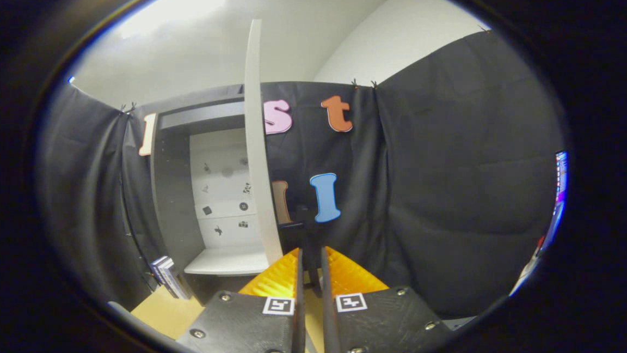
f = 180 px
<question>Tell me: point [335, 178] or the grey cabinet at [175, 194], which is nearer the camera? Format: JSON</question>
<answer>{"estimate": "grey cabinet at [175, 194]"}</answer>
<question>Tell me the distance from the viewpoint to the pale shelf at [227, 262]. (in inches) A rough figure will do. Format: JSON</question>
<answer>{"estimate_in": 6}</answer>
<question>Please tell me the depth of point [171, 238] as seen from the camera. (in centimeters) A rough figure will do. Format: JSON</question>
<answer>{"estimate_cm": 11}</answer>
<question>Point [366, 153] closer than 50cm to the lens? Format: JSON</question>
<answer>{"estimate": true}</answer>
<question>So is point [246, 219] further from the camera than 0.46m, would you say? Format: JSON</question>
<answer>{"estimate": false}</answer>
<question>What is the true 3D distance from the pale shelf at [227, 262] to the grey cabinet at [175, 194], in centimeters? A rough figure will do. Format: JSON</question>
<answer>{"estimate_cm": 9}</answer>
